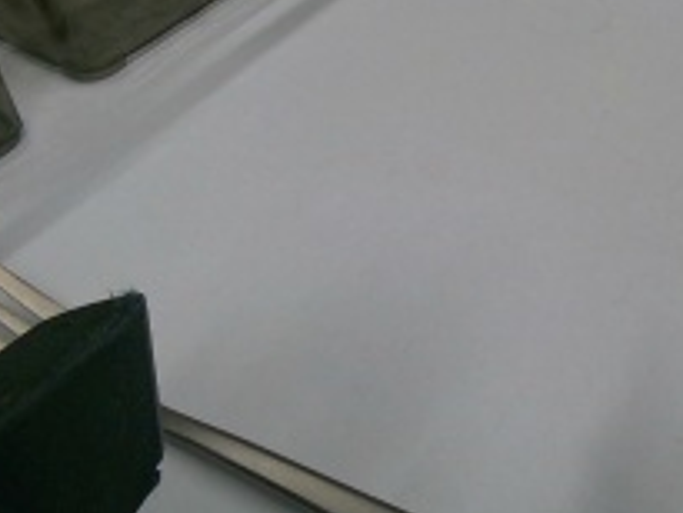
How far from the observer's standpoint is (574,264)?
18.1 centimetres

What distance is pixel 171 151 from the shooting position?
0.213 m

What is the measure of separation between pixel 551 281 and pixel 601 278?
1.3 cm

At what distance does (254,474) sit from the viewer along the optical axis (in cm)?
14.8

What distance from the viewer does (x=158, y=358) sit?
0.168 m

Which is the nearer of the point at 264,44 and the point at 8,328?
the point at 8,328

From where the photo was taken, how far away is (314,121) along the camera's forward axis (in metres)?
0.219

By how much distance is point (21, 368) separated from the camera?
0.234 ft

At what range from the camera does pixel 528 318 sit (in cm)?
17.1

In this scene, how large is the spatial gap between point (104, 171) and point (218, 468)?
96mm

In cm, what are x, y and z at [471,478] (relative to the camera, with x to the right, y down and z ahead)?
(2.7, 4.6, 14.6)

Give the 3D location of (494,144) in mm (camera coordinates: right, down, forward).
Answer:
(46, -33, 211)

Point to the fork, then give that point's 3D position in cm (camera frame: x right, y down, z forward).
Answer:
[288, 481], at (-1.0, 4.5, 14.6)

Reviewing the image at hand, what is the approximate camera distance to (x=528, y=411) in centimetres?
15.5

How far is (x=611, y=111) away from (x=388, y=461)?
13.6 cm

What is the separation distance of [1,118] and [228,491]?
0.125 metres

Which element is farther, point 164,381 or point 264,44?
point 264,44

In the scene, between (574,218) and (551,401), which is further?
(574,218)
